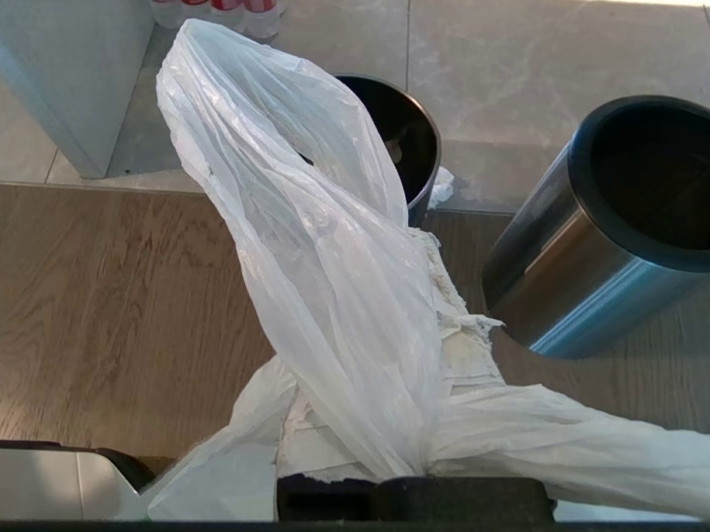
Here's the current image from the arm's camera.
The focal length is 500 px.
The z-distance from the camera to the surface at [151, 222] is 32.1 inches.
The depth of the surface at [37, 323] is 29.0 inches.
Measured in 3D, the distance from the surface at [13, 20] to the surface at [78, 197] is 11.8 inches.
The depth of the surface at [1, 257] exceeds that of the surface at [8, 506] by 13.0 inches.
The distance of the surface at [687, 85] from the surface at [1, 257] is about 50.4 inches.
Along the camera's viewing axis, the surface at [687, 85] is 38.8 inches out.
